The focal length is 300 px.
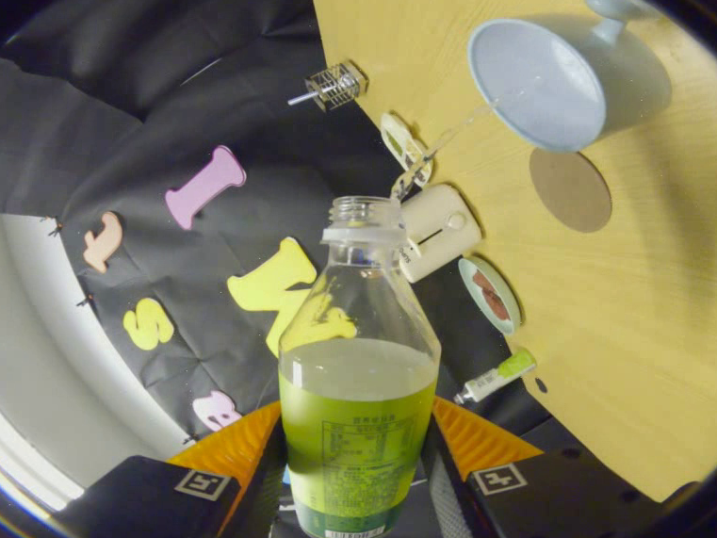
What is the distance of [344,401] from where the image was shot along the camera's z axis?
8.7 centimetres

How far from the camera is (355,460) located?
0.286 ft

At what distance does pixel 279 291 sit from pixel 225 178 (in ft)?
1.286

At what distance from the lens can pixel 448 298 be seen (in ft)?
2.602

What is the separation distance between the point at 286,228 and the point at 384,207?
0.705m

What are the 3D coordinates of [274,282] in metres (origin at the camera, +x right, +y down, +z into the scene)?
(-0.227, 0.041, 0.805)

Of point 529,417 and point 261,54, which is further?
point 529,417

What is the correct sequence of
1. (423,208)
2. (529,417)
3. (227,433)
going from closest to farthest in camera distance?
(227,433) → (423,208) → (529,417)

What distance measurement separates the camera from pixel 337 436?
88 millimetres

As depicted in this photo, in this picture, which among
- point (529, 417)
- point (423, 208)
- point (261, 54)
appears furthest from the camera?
point (529, 417)

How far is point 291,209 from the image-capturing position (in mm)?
762

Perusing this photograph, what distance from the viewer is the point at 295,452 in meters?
0.097

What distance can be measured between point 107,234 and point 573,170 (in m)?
1.188

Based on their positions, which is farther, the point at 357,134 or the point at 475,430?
the point at 357,134

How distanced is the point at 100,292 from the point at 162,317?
0.335m

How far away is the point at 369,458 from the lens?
8.7 centimetres

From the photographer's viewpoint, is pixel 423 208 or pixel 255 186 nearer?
pixel 423 208

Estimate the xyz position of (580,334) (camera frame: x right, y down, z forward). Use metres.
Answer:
(0.344, 0.112, 0.362)

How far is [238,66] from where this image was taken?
649mm

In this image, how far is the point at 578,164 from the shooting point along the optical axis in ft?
0.669

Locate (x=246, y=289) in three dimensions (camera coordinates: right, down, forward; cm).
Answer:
(-31.3, 6.6, 81.0)

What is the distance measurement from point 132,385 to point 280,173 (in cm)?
126.6

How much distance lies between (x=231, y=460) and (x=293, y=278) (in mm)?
739
